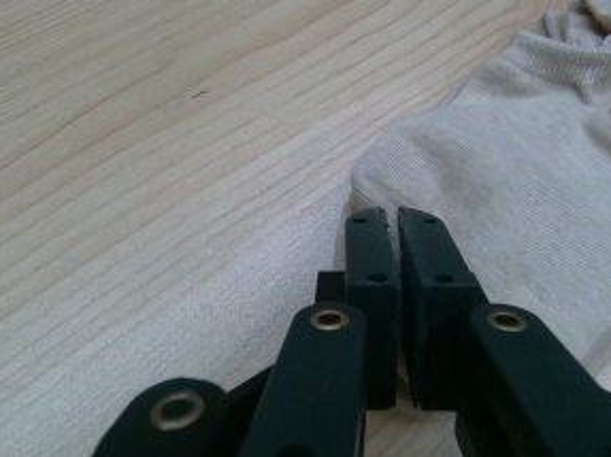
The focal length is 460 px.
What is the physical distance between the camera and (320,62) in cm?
17.1

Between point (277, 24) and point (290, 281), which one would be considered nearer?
point (290, 281)

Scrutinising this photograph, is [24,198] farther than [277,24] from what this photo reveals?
No

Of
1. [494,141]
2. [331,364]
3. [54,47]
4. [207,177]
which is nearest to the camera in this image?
[331,364]

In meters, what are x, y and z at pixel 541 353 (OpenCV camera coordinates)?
(0.032, 0.017, 0.061)

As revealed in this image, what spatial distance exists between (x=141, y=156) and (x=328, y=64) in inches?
2.91

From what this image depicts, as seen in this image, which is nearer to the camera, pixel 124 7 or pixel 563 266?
pixel 563 266

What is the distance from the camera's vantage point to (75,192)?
0.146 m

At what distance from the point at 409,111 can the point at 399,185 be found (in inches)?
1.94

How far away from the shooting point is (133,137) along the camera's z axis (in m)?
0.156

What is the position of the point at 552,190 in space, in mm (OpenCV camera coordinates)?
(65, -10, 116)

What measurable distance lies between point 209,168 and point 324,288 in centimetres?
7.5

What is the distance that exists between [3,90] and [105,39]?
39mm

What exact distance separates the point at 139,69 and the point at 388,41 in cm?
9.3

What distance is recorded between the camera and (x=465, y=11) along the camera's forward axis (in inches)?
7.26

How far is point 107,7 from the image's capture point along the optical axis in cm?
19.0

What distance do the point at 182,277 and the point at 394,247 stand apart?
6.0 cm

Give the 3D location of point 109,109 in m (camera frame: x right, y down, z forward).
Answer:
(-0.066, -0.041, 0.162)

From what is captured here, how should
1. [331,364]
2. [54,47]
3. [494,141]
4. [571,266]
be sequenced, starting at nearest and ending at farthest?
[331,364]
[571,266]
[494,141]
[54,47]

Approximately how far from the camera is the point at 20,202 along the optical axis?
144mm

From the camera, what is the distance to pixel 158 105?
0.533ft

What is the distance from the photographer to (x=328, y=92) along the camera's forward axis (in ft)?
0.536

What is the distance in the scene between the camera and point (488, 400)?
65 millimetres
